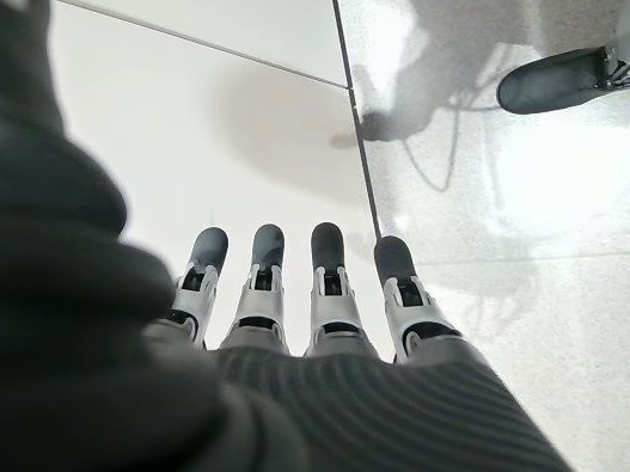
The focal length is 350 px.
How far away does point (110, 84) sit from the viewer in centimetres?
18.9

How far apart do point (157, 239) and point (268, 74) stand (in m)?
0.203

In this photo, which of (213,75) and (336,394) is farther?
(213,75)

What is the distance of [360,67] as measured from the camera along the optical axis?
569 mm

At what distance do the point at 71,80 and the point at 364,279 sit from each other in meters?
0.369

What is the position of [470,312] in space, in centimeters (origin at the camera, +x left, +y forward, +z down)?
(-23.6, 57.7, 11.8)

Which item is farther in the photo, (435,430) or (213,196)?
(213,196)

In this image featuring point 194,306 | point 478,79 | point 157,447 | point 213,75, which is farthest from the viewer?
point 478,79

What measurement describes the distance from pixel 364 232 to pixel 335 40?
250 mm

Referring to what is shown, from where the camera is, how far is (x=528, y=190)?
1.692ft

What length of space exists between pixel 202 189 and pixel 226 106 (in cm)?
7.6

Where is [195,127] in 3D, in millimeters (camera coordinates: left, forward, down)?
(84, 241, -77)

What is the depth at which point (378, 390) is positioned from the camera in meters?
0.063

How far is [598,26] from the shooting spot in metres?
0.444

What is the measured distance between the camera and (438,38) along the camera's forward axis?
0.522 m

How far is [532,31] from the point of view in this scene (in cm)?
47.5

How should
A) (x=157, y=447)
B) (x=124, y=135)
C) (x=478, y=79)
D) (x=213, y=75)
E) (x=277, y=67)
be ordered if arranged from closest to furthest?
(x=157, y=447) → (x=124, y=135) → (x=213, y=75) → (x=277, y=67) → (x=478, y=79)

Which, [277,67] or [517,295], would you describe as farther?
[517,295]

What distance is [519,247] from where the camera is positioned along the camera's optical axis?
0.534 meters

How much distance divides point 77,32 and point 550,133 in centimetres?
53.1

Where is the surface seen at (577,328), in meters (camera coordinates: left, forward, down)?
(-0.354, 0.522, 0.125)

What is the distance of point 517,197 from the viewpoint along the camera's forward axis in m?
0.524

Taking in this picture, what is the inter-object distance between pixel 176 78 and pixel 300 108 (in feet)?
0.534
